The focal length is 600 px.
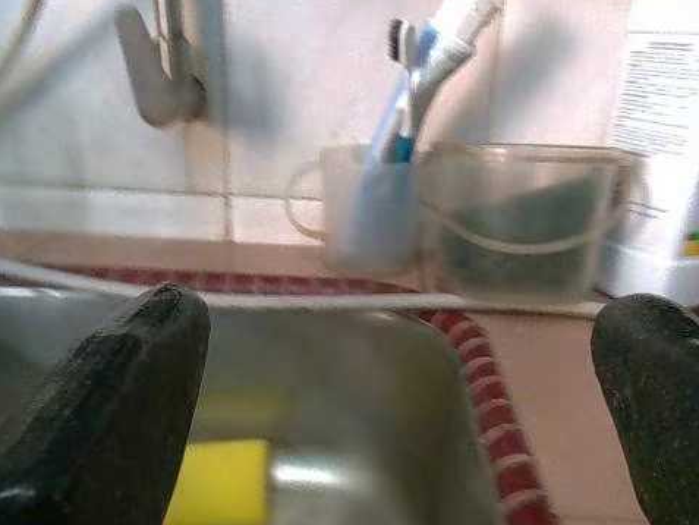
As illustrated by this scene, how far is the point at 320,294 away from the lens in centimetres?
38.2

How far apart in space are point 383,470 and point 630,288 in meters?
0.20

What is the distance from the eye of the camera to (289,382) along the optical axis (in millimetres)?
394

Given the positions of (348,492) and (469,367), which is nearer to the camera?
(469,367)

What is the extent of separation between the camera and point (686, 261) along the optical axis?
0.35 meters

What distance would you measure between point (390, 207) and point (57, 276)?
22.0 centimetres

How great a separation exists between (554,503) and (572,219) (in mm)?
174

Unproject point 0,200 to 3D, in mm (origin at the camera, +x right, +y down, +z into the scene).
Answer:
(-266, -47, 450)

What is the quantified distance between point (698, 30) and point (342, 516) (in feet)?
1.18

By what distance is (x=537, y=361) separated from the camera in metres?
0.31

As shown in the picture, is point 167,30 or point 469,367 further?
point 167,30

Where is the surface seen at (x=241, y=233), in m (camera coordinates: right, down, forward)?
(-0.083, -0.022, 0.455)

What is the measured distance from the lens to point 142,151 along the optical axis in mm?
436

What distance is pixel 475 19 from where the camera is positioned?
324 mm

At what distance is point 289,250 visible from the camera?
1.462ft

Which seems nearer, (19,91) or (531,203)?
(531,203)

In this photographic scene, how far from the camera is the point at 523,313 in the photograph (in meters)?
0.36
